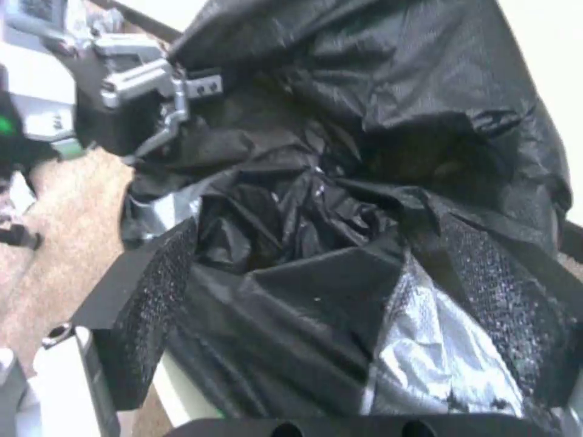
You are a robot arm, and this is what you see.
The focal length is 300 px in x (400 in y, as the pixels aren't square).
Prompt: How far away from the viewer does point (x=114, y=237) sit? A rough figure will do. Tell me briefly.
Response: Close to 722 mm.

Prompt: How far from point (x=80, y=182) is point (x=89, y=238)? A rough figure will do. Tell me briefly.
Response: Around 163 mm, point to point.

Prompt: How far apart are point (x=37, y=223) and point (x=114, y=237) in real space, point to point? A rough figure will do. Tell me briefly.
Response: Estimated: 250 mm.

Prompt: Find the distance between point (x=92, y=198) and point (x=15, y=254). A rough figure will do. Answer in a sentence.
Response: They're about 205 mm apart.

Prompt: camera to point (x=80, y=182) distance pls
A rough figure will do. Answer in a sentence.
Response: The depth is 815 mm.

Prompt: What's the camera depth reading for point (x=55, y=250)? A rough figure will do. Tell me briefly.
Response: Somewhere near 733 mm.

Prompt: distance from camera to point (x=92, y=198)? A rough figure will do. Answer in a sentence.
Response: It's roughly 788 mm from the lens.

